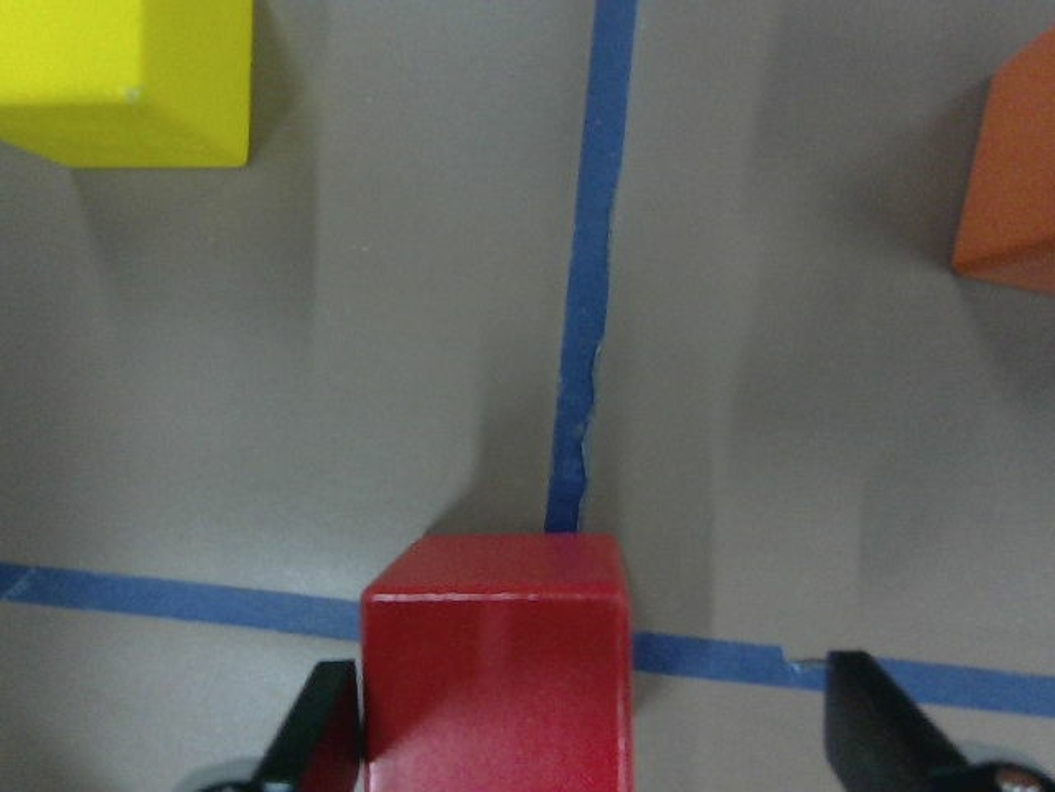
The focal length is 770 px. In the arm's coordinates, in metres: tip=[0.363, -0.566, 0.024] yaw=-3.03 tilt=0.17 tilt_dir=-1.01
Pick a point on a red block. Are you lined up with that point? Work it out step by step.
Red block: pixel (497, 636)
Where the gripper would land: (587, 672)
Gap right in the picture ≈ -0.016 m
Gap up in the picture ≈ 0.014 m
Picture right, in the arm's axes = (cos(yaw), sin(yaw)) = (cos(-3.03), sin(-3.03)) = (-0.994, -0.111)
Picture up, in the arm's axes = (-sin(yaw), cos(yaw)) = (0.111, -0.994)
Move = gap right × picture right + gap up × picture up = -0.016 × (-0.994, -0.111) + 0.014 × (0.111, -0.994) = (0.017, -0.012) m
Target = tip + move = (0.363, -0.566) + (0.017, -0.012) = (0.380, -0.578) m
Length of the move = √(0.017² + (-0.012)²) = 0.021 m
Lined up (within 0.02 m)? 0.021 ≥ 0.02, so no
